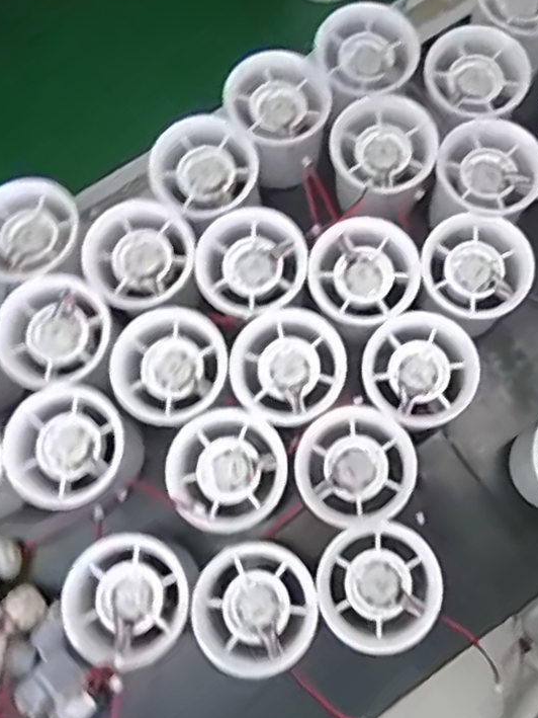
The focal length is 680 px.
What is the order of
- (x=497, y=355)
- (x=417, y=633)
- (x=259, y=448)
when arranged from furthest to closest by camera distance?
(x=497, y=355), (x=259, y=448), (x=417, y=633)

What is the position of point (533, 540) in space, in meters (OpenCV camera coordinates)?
(0.144, 0.099, 0.355)

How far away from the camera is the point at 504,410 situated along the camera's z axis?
370 mm

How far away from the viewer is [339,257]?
0.353 metres

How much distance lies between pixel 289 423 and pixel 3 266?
0.171 meters

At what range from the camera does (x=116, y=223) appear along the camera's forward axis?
362 mm

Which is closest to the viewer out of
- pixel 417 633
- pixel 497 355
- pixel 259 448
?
pixel 417 633

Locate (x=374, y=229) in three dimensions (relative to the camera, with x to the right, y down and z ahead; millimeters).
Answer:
(56, -68, 350)

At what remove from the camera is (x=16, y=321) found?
355 mm

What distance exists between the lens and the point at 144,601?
325mm

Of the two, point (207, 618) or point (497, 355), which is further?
point (497, 355)

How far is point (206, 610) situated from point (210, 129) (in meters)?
0.245

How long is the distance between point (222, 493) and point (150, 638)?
0.074 metres

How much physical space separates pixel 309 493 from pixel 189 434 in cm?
6.6

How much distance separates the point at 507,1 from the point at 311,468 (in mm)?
289

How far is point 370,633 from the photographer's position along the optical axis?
1.010 feet

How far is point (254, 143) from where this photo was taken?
360 millimetres

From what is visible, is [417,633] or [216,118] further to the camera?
[216,118]

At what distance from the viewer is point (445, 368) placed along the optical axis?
13.13 inches

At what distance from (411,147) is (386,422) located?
153 millimetres

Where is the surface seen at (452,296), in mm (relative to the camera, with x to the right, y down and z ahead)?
(96, -33, 344)

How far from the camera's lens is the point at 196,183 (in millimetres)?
369
